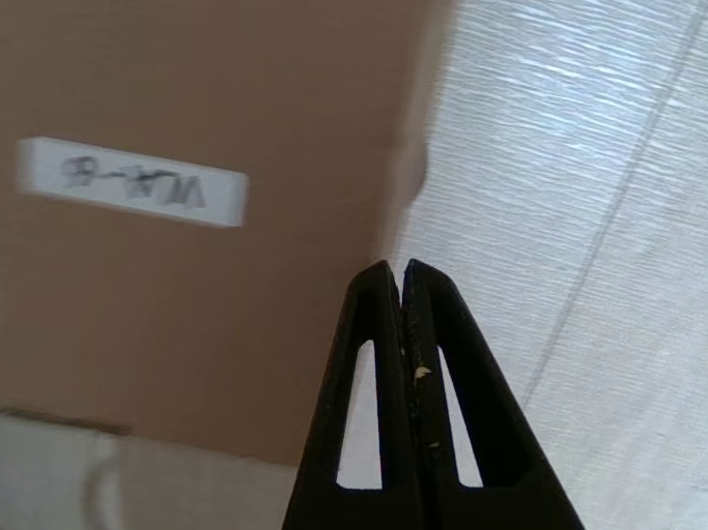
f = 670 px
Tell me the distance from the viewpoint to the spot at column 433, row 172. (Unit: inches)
11.0 in
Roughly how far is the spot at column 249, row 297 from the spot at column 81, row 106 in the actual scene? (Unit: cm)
8.1 cm
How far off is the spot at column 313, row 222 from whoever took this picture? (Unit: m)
0.215 m
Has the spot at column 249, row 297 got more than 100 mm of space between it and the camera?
yes
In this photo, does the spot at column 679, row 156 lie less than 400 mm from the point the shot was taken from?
yes
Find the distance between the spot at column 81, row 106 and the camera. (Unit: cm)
21.2 cm
